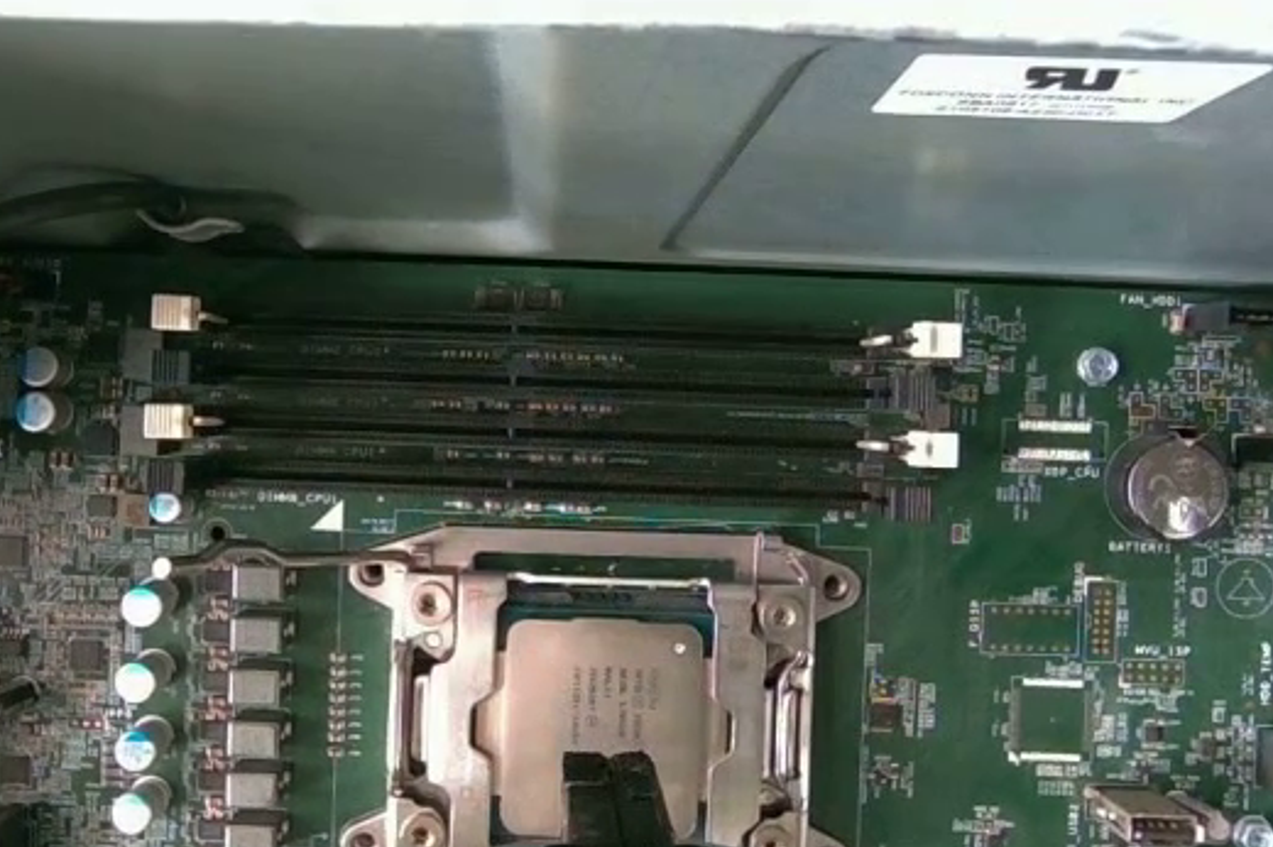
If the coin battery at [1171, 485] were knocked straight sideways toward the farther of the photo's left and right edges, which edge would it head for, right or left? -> left
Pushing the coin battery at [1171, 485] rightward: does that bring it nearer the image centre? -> no
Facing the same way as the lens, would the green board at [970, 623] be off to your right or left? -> right
